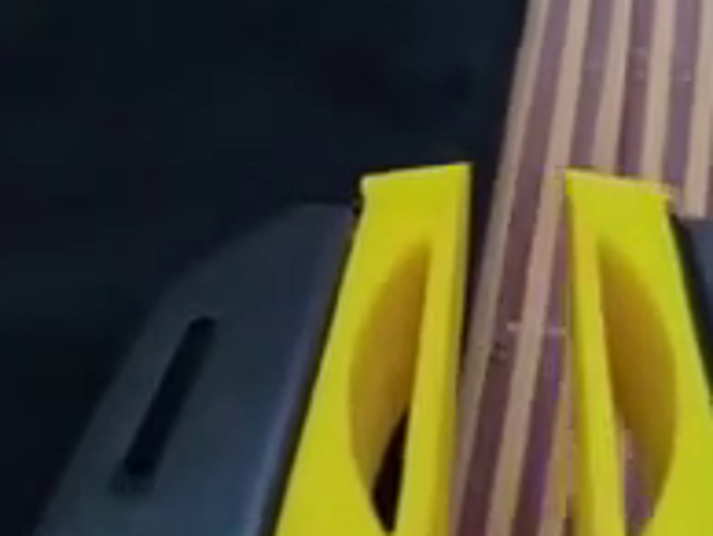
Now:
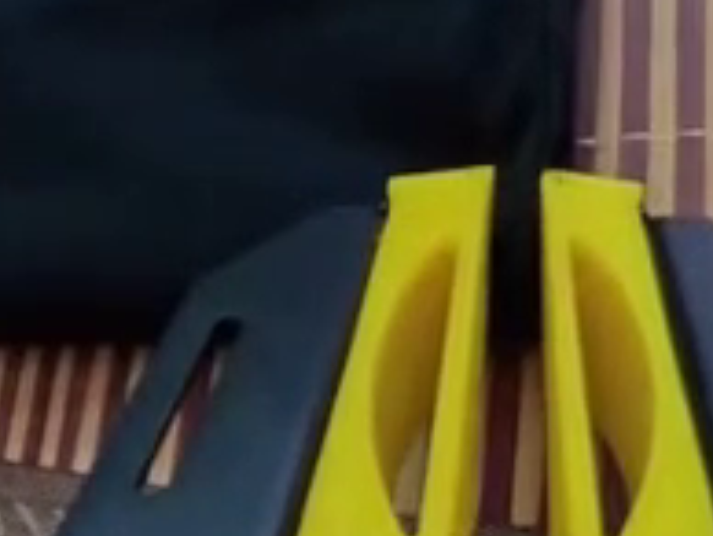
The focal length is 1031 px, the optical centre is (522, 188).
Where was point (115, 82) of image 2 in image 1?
out of view
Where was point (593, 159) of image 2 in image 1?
out of view
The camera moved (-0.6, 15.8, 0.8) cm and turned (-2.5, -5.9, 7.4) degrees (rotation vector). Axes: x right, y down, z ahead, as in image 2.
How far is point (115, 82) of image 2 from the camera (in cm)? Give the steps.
Same point in image 1: out of view, so can't triangulate
Depth by eye ~ 36.3 cm
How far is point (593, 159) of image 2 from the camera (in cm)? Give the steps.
Same point in image 1: out of view, so can't triangulate
Depth by eye ~ 31.1 cm
